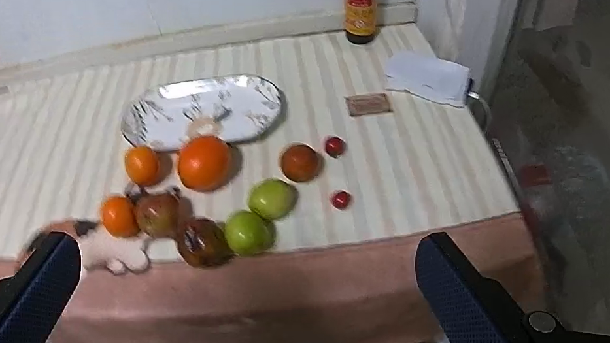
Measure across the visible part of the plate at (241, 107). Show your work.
True size ≈ 28.7 cm
Edges: (121, 122), (282, 103)
Apparent size = √((282 − 121)² + (122 − 103)²) = 162 px
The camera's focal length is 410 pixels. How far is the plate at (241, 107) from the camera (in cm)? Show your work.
Distance from the camera = focal length × true size / apparent size = 410 × 28.7 / 162 = 72.6 cm
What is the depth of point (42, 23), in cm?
79.7
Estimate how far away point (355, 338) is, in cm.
53.8
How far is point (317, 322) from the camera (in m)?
0.486
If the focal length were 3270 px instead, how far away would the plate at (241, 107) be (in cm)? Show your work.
Distance from the camera = focal length × true size / apparent size = 3270 × 28.7 / 162 = 579.3 cm
